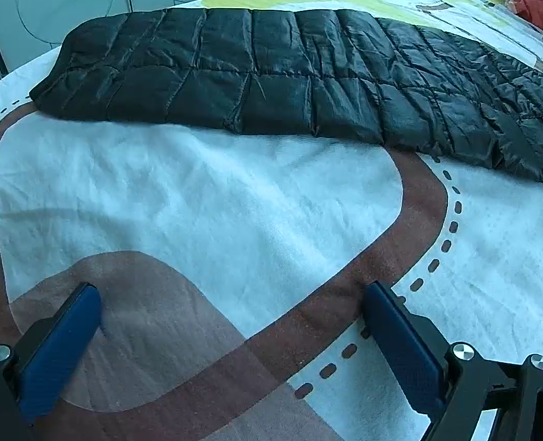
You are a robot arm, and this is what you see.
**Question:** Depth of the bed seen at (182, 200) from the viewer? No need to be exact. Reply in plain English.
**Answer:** The distance between the lens and the bed seen at (182, 200) is 5in.

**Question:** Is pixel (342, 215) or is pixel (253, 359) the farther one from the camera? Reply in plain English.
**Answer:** Looking at pixel (342, 215) and pixel (253, 359), the one further back is pixel (342, 215).

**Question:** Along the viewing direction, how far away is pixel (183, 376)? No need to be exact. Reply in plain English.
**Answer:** By my estimate, pixel (183, 376) is 3in from the camera.

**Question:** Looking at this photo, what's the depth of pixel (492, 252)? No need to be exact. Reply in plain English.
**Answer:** The distance from the camera to pixel (492, 252) is 5in.

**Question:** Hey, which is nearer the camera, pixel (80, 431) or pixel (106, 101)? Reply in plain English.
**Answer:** Out of pixel (80, 431) and pixel (106, 101), closest to the camera is pixel (80, 431).

